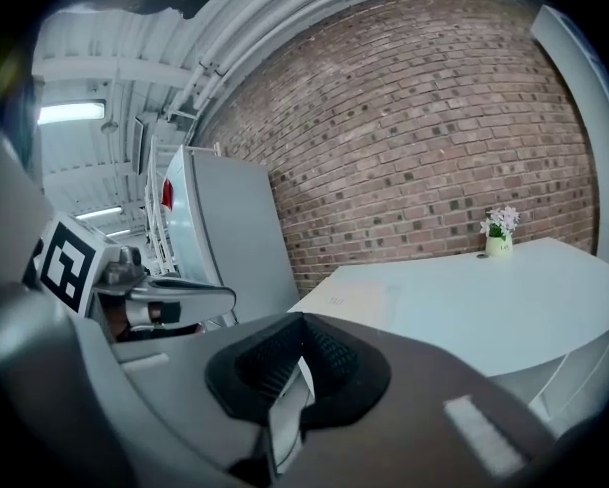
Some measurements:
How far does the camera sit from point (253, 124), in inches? Estimated at 38.1 inches.
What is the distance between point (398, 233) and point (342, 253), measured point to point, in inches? About 12.8 inches apart.
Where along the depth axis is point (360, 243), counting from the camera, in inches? About 31.0 inches.
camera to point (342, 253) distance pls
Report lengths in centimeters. It's 85.9 centimeters away.
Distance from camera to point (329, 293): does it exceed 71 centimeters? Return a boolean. False
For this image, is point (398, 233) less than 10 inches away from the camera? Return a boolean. False
